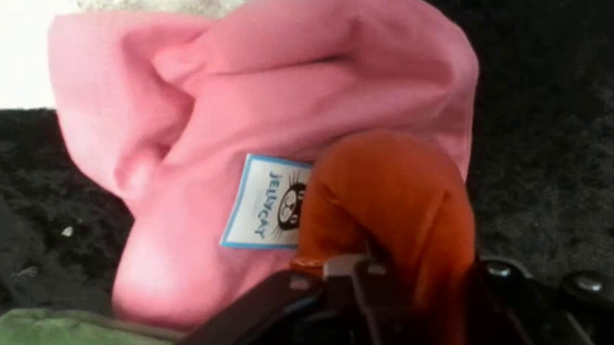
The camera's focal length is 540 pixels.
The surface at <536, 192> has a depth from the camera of 21.2 cm.
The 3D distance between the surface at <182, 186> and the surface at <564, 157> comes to 14.2 cm.
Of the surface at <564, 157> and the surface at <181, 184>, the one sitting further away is the surface at <564, 157>.
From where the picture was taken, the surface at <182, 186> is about 17.8 cm away.
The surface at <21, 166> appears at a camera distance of 22.3 cm.
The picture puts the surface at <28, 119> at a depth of 21.5 cm.
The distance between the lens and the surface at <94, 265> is 23.7 cm.
